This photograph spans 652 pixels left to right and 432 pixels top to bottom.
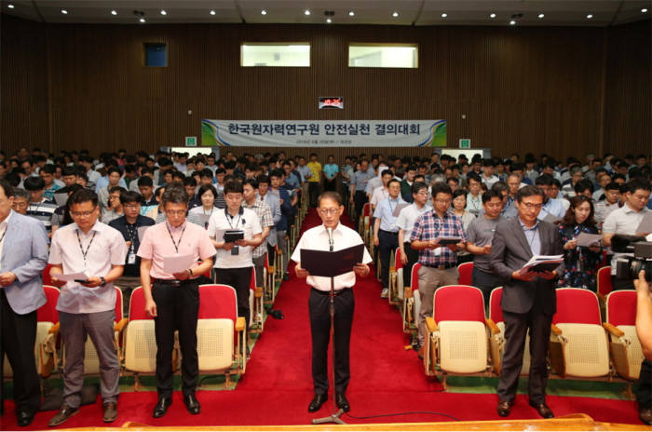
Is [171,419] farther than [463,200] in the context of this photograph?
No

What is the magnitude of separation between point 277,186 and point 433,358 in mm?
3677

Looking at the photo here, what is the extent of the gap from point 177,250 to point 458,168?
24.9ft

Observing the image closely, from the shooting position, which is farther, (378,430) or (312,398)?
(312,398)

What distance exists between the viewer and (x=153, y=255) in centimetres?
346

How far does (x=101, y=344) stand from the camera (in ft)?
11.2

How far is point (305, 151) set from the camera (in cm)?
1397

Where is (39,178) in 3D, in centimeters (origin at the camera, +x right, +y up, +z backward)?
(-290, 38, -498)

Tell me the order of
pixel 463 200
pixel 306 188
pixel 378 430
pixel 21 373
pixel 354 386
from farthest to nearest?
pixel 306 188
pixel 463 200
pixel 354 386
pixel 21 373
pixel 378 430

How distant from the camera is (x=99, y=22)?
1360 centimetres

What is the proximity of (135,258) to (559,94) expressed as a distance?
1332 cm

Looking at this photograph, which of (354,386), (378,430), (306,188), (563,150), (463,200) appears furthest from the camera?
(563,150)

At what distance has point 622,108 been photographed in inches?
537

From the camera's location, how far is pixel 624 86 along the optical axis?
44.5ft

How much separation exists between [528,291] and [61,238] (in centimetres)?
321

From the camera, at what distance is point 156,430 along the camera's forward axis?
89.7 inches

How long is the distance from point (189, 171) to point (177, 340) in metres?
6.12

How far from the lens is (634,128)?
13.4 m

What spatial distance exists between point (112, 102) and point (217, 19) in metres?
3.81

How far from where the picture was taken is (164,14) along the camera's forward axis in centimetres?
1284

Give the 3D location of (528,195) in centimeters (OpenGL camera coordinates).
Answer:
(138, 14, -335)

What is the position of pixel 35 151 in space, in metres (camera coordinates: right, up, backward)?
(-7.23, 1.61, -12.27)

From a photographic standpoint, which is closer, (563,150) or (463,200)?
(463,200)
